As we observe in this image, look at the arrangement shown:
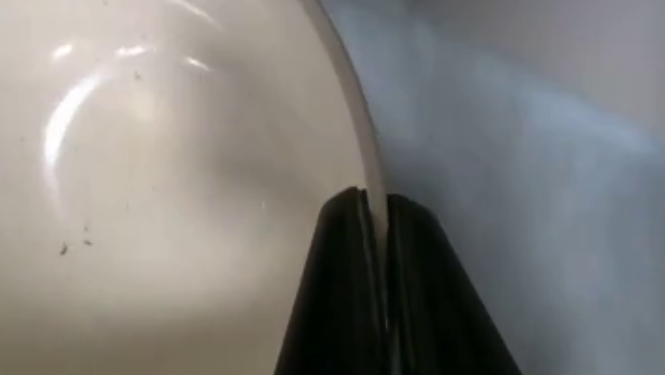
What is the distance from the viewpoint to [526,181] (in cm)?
61.5

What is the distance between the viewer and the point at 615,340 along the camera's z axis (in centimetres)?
60.4

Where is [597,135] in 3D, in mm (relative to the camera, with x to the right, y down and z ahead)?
(255, -50, 593)

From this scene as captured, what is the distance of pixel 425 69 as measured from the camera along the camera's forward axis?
617mm

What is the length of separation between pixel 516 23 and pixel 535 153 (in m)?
0.157

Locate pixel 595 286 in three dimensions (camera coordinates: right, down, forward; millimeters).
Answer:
(264, 100, 607)

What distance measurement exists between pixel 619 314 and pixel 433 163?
24.0cm

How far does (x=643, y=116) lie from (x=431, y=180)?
0.705 ft

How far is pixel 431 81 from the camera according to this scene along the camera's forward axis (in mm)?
618

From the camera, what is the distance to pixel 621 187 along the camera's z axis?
59.1cm

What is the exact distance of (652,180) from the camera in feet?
1.907

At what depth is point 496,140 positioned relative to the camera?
616 mm

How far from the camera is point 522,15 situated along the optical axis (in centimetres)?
49.5

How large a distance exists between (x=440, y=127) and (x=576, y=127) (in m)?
0.131

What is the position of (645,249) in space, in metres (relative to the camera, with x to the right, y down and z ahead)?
(0.308, 0.061, 0.596)

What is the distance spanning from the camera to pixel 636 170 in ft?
1.917
